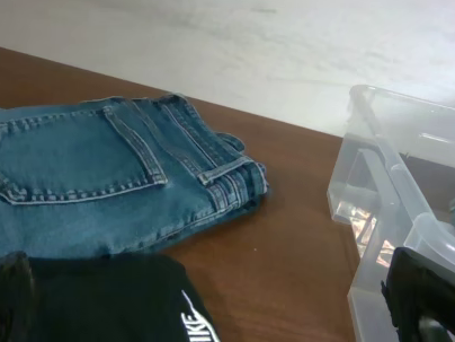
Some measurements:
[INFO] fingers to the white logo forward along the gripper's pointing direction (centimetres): 9
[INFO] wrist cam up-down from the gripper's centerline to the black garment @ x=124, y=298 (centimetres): 13 down
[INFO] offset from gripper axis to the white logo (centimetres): 1 left, 14 down
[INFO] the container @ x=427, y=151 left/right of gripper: right
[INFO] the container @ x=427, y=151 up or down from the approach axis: down
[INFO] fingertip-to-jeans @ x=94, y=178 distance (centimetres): 24
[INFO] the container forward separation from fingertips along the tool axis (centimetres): 31
